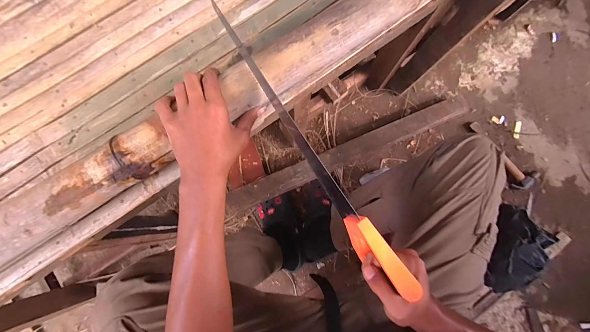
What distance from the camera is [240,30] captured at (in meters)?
0.45

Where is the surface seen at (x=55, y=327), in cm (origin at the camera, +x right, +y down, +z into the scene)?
(-67.7, 45.6, 76.9)

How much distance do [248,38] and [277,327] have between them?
0.47 metres

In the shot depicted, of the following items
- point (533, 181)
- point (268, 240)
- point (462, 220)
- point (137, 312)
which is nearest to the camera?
point (137, 312)

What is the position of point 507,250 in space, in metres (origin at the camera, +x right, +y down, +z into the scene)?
(0.560, 0.223, 0.720)

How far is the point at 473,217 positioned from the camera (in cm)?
50.4

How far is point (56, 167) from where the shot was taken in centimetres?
40.2

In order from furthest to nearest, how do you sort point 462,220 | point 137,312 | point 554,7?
1. point 554,7
2. point 462,220
3. point 137,312

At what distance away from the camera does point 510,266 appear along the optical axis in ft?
2.35

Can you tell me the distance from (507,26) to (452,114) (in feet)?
1.29

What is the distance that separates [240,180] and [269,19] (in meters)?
0.49

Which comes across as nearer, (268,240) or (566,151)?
(268,240)

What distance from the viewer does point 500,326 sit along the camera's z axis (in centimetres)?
77.9

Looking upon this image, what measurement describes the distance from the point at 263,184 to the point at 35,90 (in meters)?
0.49

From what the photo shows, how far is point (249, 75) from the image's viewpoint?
35.7 centimetres

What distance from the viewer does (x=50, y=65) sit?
0.44 meters

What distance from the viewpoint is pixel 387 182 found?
643 mm

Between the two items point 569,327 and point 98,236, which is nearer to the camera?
point 98,236

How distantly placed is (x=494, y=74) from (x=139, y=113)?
104.8 centimetres

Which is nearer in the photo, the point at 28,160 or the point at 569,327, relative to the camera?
the point at 28,160

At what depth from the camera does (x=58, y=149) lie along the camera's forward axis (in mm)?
409

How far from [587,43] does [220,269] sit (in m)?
1.35

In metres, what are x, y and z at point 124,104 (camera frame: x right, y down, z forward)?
(-0.265, -0.096, 0.424)
